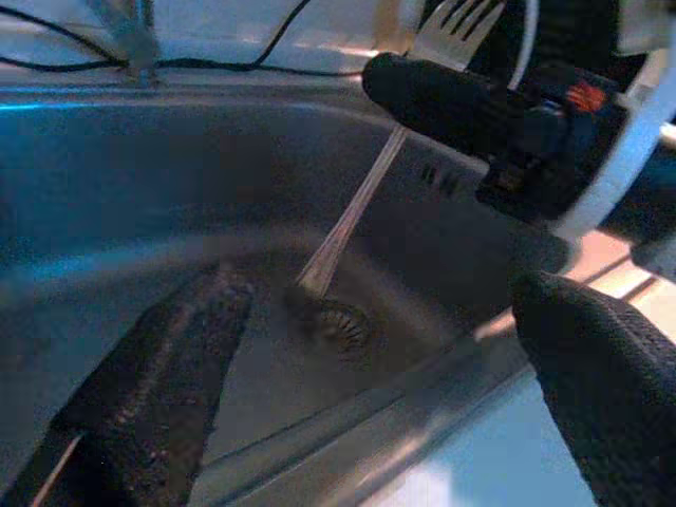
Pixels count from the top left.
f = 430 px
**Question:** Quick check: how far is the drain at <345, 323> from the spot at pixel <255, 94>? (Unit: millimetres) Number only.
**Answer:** 265

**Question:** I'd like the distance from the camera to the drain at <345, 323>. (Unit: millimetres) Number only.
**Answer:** 466

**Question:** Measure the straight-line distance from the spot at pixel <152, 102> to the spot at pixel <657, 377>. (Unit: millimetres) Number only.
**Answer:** 422

